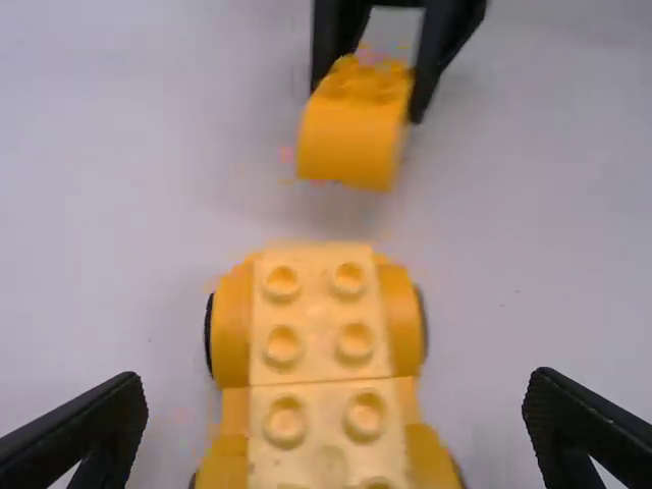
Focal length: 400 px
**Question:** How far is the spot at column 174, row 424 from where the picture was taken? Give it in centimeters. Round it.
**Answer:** around 11 centimeters

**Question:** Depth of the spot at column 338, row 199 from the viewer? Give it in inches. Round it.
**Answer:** around 7 inches

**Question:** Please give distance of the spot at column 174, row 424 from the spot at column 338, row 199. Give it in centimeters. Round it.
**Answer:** around 10 centimeters

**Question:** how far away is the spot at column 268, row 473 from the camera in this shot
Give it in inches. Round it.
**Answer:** around 3 inches

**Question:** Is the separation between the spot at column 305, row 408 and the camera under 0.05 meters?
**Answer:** no

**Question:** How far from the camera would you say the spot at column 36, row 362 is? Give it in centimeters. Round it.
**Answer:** around 12 centimeters

